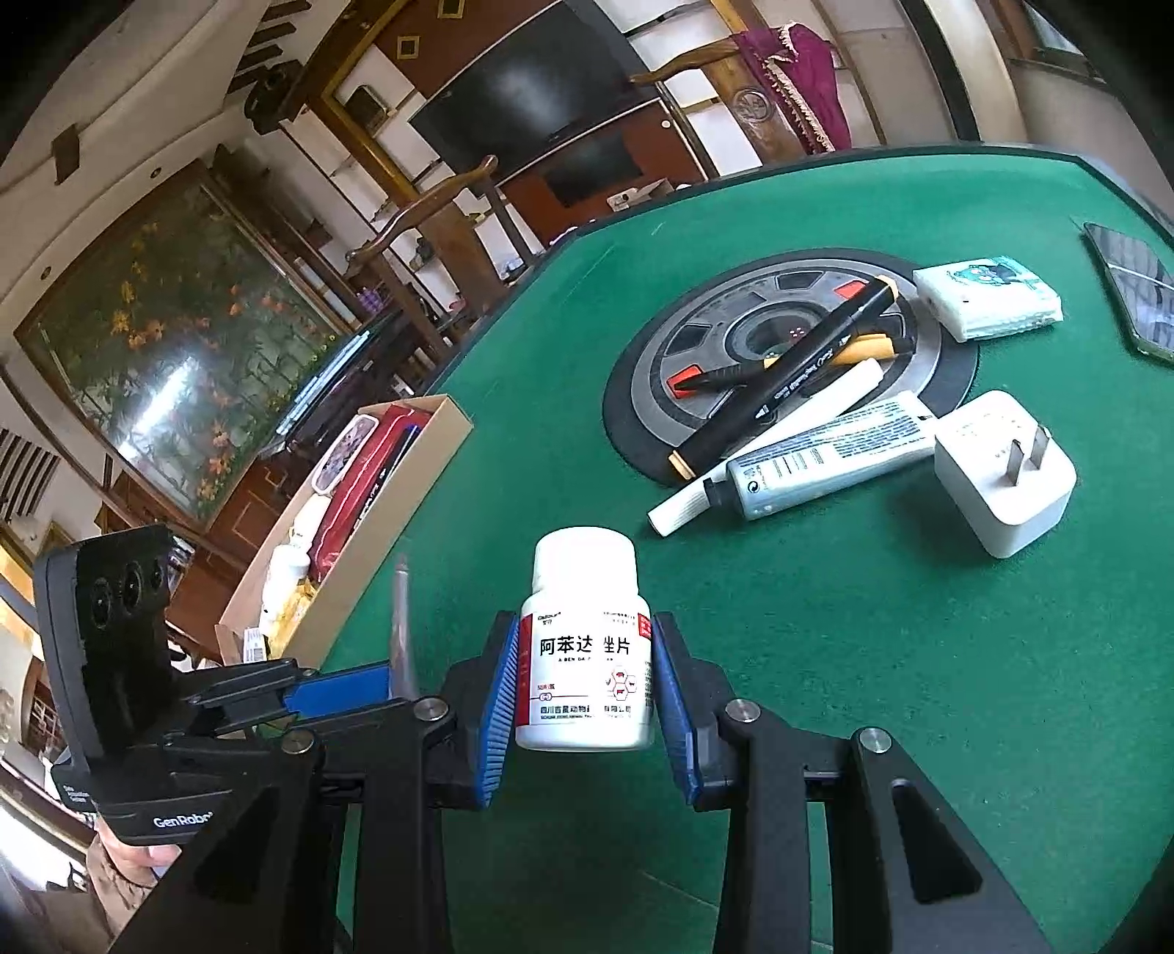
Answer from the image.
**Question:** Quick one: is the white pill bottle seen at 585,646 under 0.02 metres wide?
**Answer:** Nope

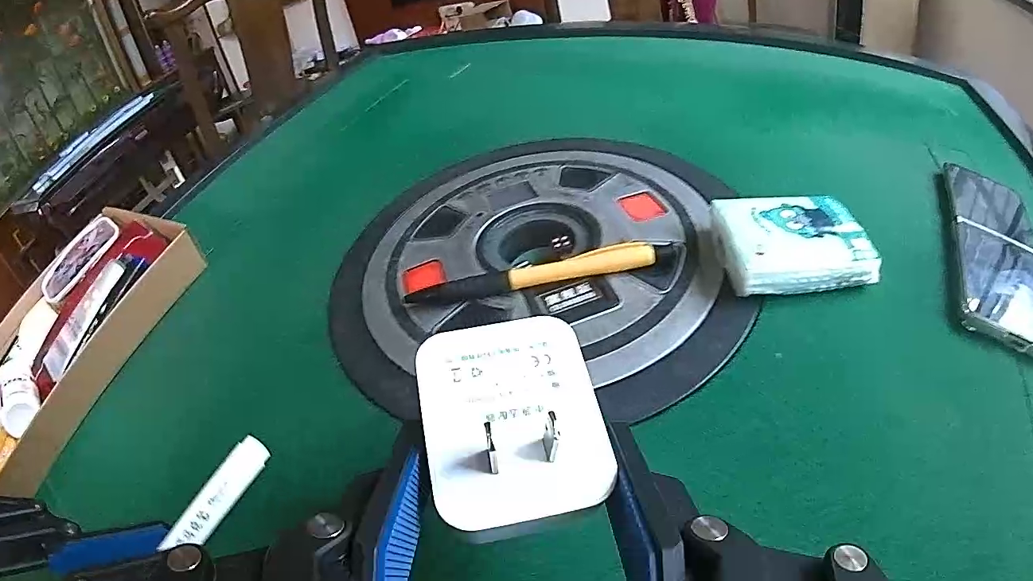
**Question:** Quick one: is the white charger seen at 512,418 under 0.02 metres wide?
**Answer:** Nope

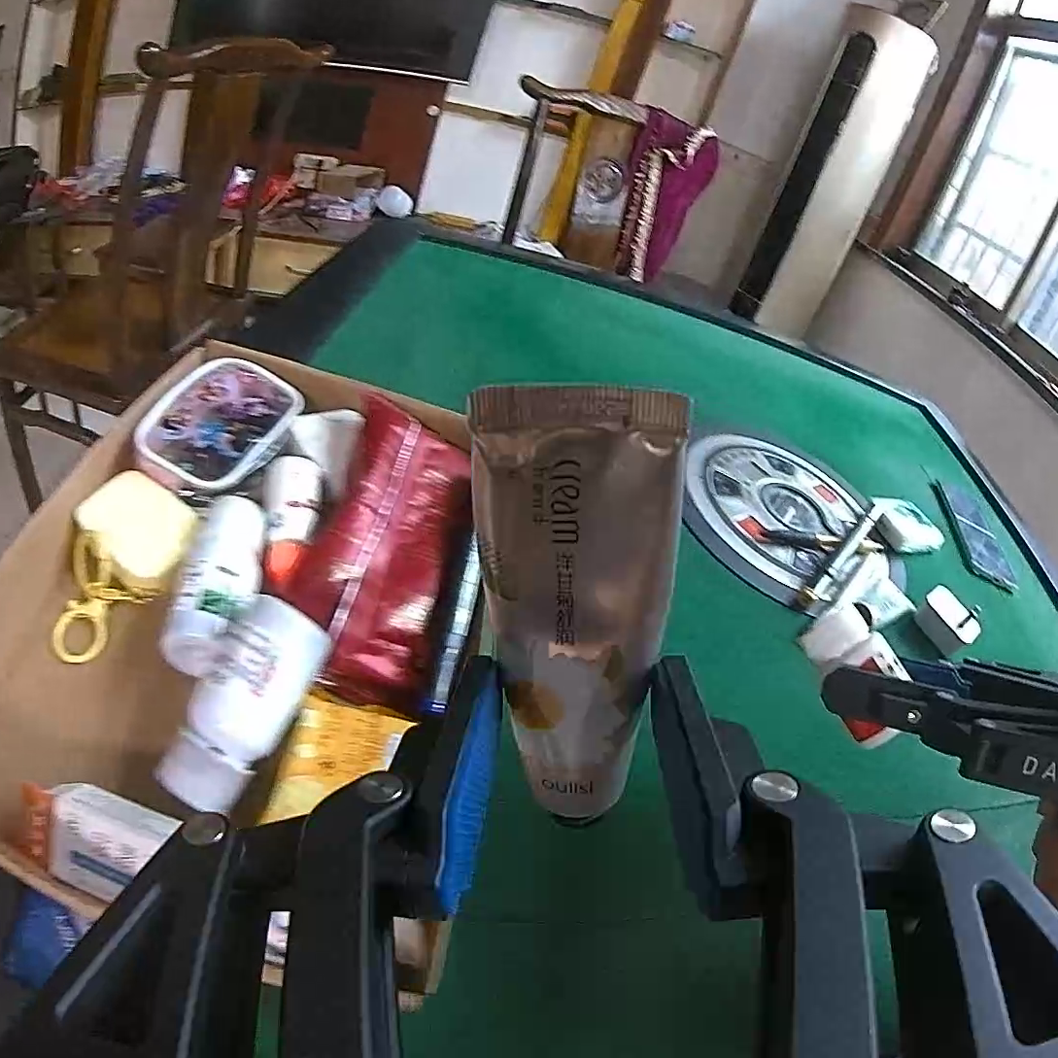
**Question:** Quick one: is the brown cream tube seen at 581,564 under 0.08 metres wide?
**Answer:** Yep

